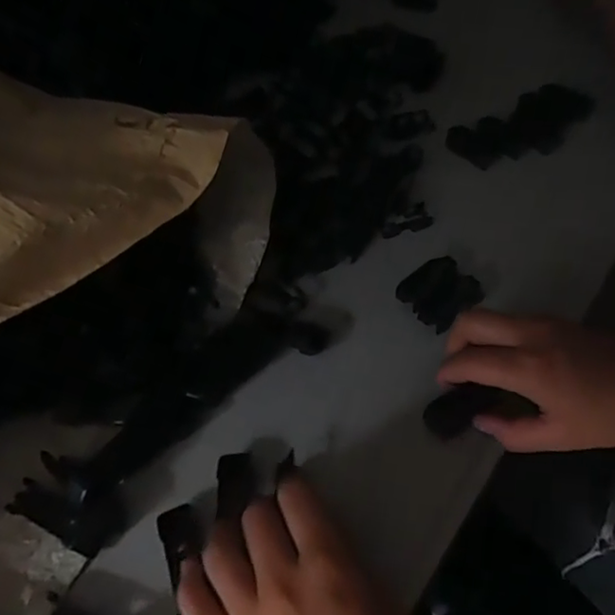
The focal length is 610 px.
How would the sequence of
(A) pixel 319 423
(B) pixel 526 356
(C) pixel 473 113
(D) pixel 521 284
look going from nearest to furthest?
(B) pixel 526 356
(A) pixel 319 423
(D) pixel 521 284
(C) pixel 473 113

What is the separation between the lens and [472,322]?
0.353 m

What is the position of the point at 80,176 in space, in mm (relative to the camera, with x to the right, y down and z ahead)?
(-113, -66, 313)

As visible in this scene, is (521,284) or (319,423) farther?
(521,284)

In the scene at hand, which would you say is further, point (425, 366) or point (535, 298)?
point (535, 298)

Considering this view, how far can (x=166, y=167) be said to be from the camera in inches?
13.10

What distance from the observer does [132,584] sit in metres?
0.357

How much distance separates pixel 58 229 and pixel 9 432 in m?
0.171

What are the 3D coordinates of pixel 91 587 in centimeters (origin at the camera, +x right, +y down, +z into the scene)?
(-11.6, 15.1, 35.7)

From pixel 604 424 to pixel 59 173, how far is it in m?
0.311

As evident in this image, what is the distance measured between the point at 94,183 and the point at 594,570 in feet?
1.388

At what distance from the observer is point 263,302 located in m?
0.442

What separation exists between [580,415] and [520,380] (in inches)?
1.41

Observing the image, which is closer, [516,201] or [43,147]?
[43,147]

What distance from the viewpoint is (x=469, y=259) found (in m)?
0.442

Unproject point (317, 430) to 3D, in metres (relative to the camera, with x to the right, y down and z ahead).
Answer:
(0.007, 0.076, 0.391)

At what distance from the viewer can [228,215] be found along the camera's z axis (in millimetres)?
440

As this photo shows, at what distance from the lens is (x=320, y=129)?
0.541m

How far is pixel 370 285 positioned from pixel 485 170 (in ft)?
0.519

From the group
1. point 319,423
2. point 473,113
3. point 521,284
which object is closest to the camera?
point 319,423

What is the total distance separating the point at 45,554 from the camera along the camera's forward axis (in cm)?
37.3

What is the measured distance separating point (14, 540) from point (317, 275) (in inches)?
9.82

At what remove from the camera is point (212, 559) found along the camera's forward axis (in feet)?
0.971
